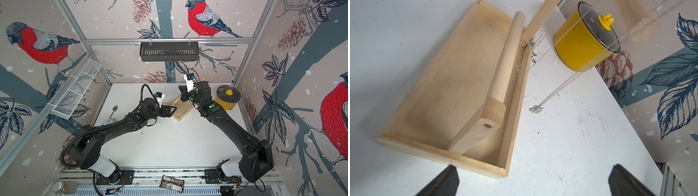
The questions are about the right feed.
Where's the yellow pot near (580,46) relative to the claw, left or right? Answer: From what I can see, right.
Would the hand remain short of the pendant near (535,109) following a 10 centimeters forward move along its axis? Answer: Yep
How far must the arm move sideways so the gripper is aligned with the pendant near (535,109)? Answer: 0.5 centimeters right, roughly.
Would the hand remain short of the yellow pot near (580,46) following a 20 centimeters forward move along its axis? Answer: Yep
